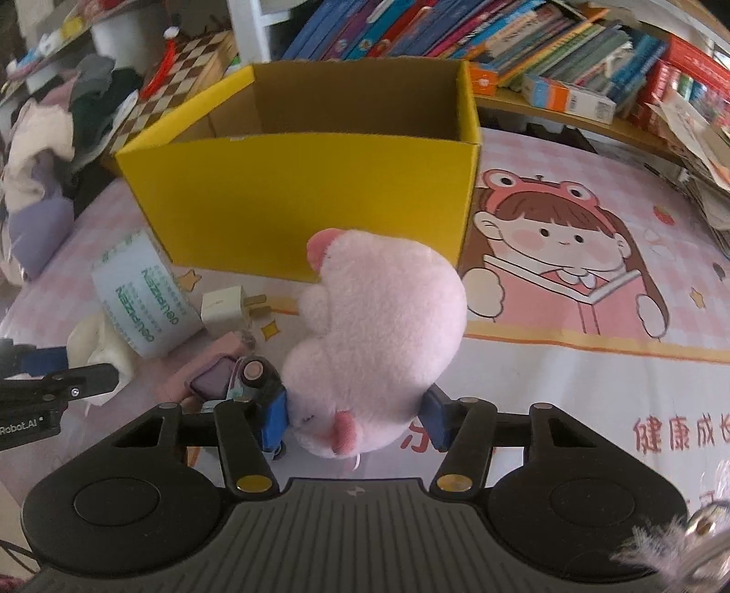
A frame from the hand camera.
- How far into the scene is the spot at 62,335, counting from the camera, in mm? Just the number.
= 236
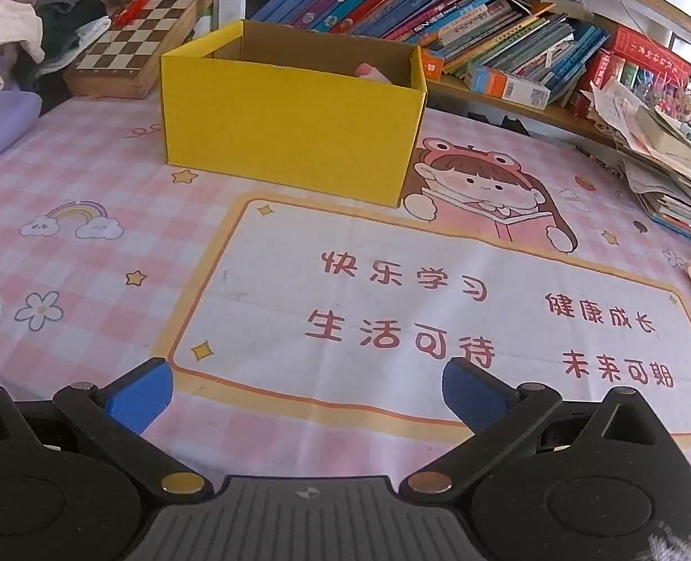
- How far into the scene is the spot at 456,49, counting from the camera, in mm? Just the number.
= 631
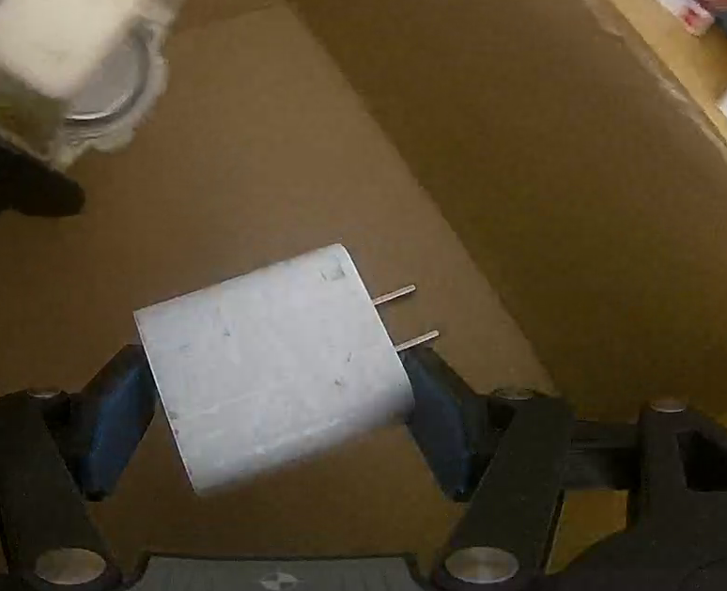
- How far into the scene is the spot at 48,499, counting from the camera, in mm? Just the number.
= 68
